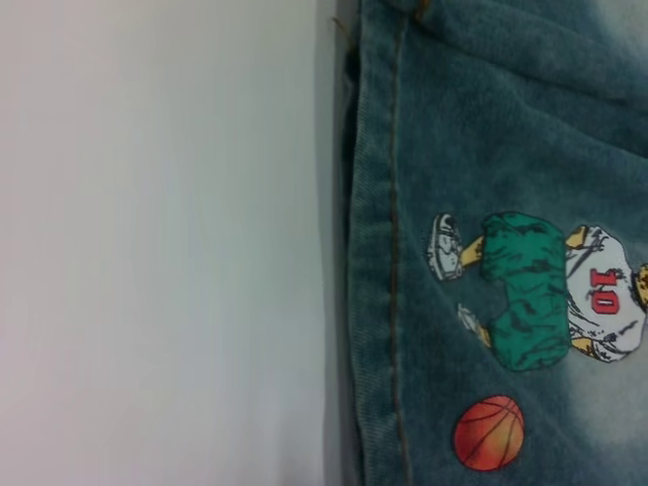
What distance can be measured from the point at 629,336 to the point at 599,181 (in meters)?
0.074

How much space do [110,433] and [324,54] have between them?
12.6 cm

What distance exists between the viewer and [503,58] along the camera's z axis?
228 millimetres

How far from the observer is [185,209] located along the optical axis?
0.528ft

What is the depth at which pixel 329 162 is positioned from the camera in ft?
0.627

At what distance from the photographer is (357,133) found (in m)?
0.193

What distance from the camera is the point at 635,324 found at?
0.287 m

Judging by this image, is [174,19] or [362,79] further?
[362,79]

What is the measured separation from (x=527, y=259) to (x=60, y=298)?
0.558 ft

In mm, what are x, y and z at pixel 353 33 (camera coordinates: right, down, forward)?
(12, -69, 202)

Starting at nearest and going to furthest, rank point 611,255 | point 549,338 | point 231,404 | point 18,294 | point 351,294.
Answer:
point 18,294 < point 231,404 < point 351,294 < point 549,338 < point 611,255

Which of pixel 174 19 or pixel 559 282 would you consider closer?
pixel 174 19

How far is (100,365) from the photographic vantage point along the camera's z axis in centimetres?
14.4

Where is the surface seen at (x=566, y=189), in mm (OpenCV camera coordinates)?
(104, -23, 259)

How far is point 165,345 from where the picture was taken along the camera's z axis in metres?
0.154

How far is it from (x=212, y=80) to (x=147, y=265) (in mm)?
55

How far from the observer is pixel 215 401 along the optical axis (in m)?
0.160

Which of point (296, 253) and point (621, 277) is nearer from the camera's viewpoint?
point (296, 253)

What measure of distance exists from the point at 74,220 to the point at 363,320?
8.9cm

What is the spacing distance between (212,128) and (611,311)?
20.3 cm

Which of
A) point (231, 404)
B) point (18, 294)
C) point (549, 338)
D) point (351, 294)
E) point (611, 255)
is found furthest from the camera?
point (611, 255)

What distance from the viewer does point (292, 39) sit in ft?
0.615

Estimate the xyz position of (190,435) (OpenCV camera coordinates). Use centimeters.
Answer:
(-3.2, 4.8, 15.5)
